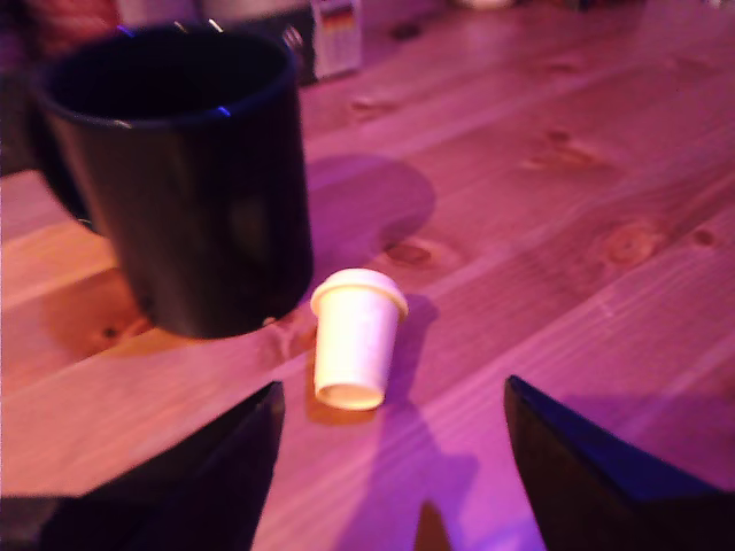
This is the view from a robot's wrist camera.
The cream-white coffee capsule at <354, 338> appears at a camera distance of 0.177 m.
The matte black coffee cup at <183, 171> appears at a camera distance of 0.157 m.
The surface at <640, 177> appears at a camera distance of 0.297 m.
